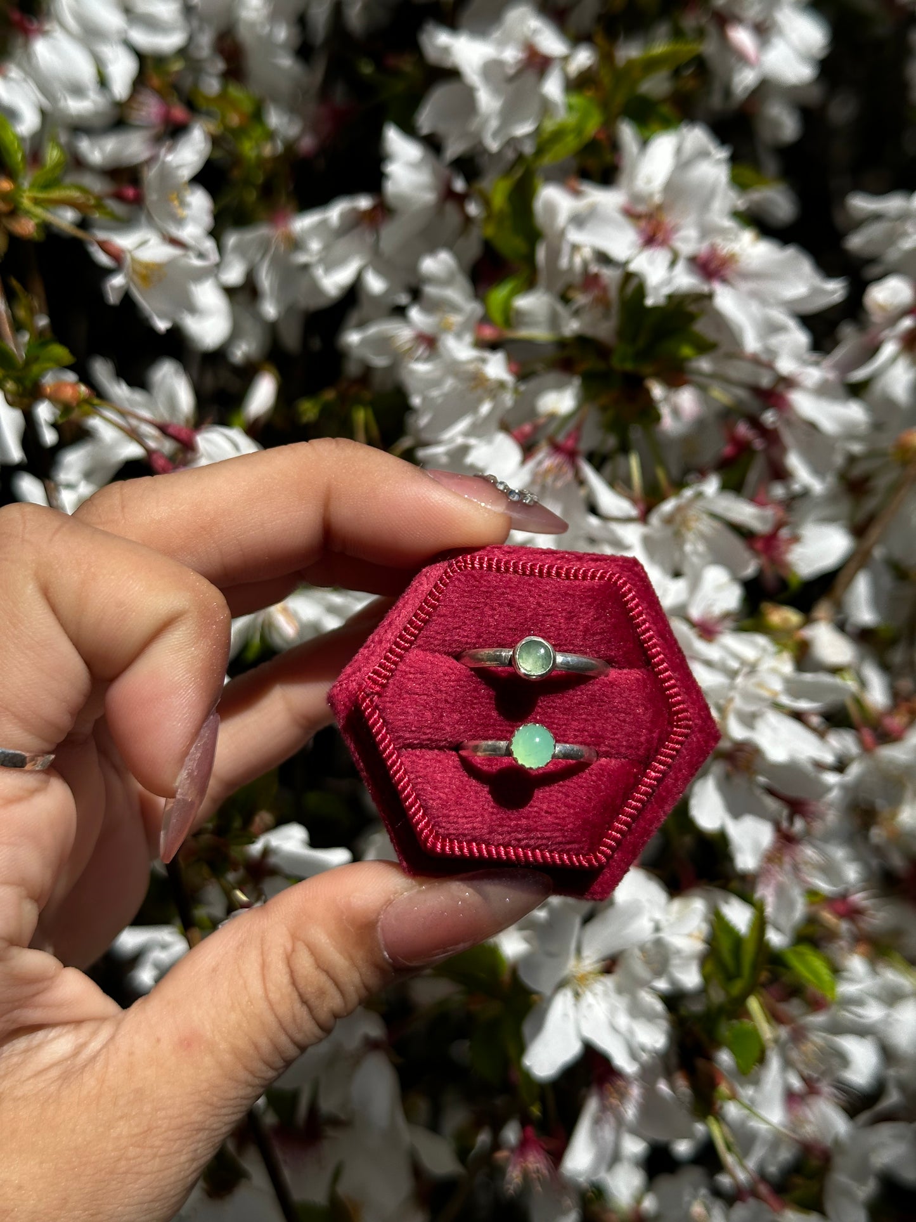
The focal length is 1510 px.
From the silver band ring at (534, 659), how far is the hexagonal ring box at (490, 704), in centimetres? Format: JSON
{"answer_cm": 1.4}
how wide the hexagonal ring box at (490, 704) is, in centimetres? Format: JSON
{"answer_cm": 5.1}
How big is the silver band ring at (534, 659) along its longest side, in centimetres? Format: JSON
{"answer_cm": 1.9}
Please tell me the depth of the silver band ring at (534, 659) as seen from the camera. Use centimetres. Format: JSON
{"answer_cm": 19.0}
